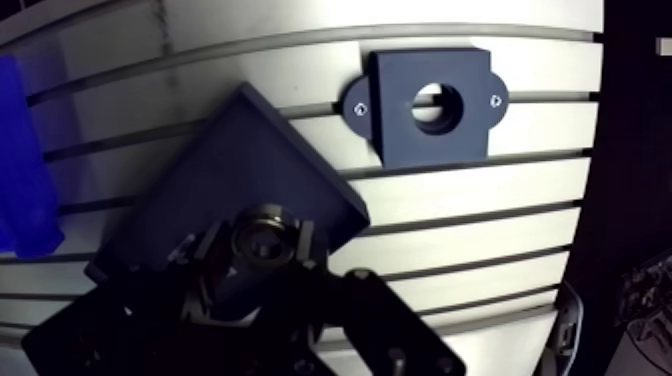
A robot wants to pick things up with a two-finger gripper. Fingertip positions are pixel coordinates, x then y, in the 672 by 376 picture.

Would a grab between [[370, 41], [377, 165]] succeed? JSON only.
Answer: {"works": true}

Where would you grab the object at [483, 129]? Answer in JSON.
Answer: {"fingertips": [[367, 163], [388, 35]]}

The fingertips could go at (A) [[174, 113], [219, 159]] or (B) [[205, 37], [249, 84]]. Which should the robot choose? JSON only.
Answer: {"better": "A", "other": "finger_hits_object"}

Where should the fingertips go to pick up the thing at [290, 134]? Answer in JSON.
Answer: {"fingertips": [[183, 104], [223, 151]]}

